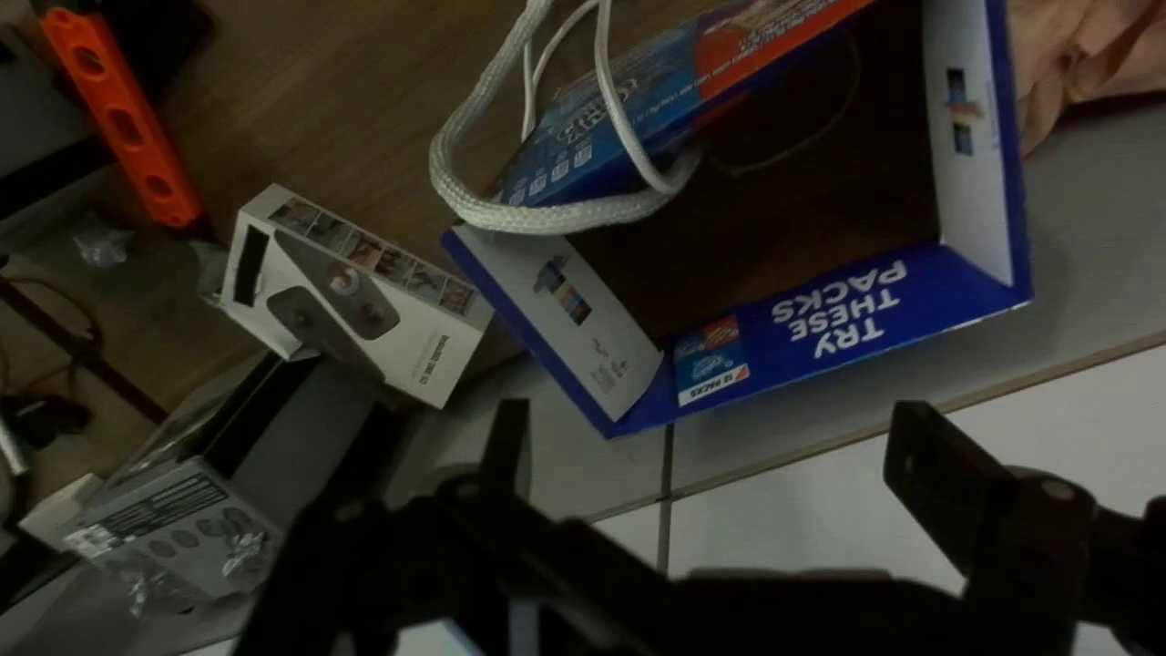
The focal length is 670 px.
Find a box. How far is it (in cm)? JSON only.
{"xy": [908, 285], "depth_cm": 37.6}
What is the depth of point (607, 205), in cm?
33.2
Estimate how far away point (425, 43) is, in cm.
52.5
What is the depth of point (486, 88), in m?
0.422
